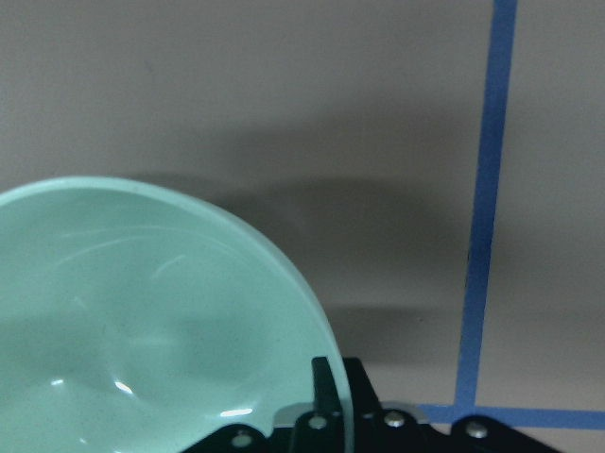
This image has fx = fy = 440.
**Straight-line distance, the point at (x=7, y=315) to the point at (x=370, y=104), in centimeters? Number only.**
16.4

**Tell me the distance from the camera to the point at (x=88, y=434). [centimeters] Number only.**
18.0

**Next, the distance between the point at (x=309, y=268) and the point at (x=88, y=434). [centimeters] Number only.**
11.4

**How far into the scene is the point at (x=309, y=268), counting from the camera, in centimeters? Number only.**
19.6

**How far from the camera would you say the point at (x=7, y=315) is, in centimeters? Number only.**
16.4

**How far from the camera would you say the point at (x=473, y=204) is, in centimeters? Number only.**
18.9

